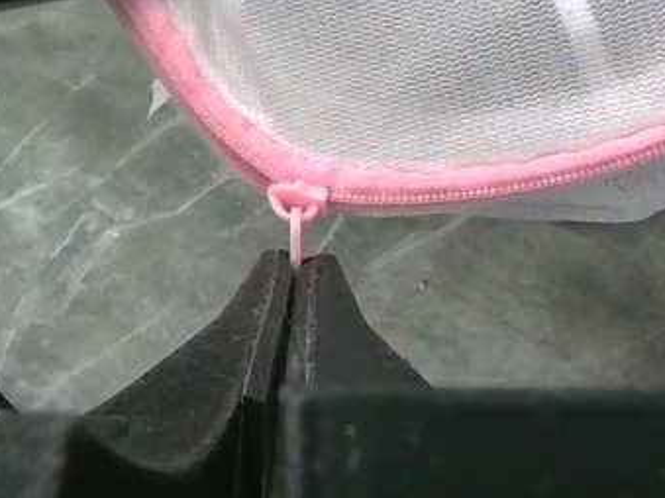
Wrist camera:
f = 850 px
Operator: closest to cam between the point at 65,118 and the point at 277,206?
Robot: point at 277,206
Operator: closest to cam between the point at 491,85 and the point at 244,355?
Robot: point at 244,355
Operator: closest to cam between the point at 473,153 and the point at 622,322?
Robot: point at 473,153
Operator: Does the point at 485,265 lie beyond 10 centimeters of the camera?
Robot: yes
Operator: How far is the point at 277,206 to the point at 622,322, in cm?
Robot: 11.6
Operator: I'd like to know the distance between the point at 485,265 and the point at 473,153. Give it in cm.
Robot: 9.4
